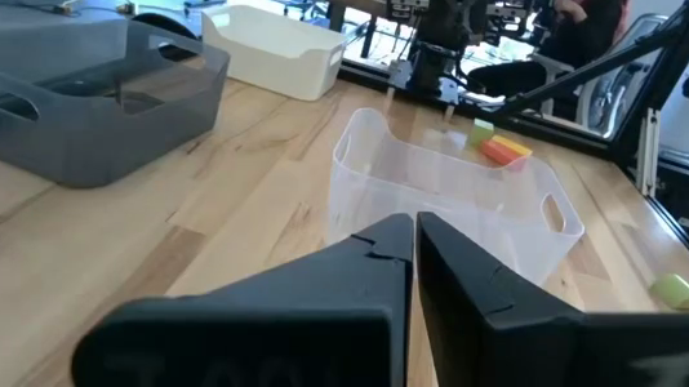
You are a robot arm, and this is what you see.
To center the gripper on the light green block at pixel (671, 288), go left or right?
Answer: Should be right.
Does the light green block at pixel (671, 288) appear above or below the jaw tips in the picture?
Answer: The light green block at pixel (671, 288) appears below the jaw tips in the picture.
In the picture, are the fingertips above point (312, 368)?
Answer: Yes.
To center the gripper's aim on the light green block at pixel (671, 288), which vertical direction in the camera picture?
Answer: Down, in its own frame.
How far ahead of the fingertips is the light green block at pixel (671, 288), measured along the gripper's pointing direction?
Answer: The light green block at pixel (671, 288) is 0.240 m ahead.
